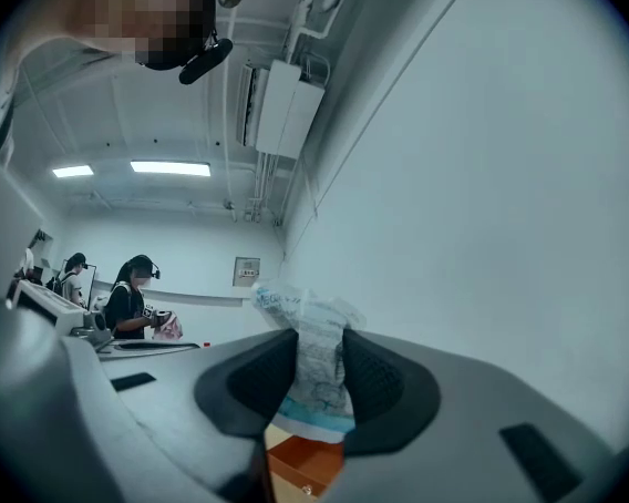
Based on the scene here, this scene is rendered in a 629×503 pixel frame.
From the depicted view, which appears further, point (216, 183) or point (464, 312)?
point (216, 183)

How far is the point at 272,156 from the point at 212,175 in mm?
1234

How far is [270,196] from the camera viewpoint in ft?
9.598

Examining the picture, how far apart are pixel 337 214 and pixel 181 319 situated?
3177mm

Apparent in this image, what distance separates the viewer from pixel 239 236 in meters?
3.195

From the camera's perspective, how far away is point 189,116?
157.0cm

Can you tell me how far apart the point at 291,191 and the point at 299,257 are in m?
1.185

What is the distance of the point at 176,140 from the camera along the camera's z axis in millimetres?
1811

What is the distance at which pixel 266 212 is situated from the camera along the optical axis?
3.223 meters

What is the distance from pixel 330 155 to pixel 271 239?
224.6 centimetres

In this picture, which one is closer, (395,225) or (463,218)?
(463,218)

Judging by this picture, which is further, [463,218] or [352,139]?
[352,139]

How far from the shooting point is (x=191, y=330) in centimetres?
240.9

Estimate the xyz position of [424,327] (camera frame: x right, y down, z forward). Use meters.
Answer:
(0.374, 0.262, 0.485)

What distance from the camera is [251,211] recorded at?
3.116 metres

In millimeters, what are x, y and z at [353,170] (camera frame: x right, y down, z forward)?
(260, -538, 1022)

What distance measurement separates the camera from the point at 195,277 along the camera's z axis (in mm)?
2684

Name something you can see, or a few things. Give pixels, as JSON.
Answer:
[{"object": "box", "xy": [307, 463]}]
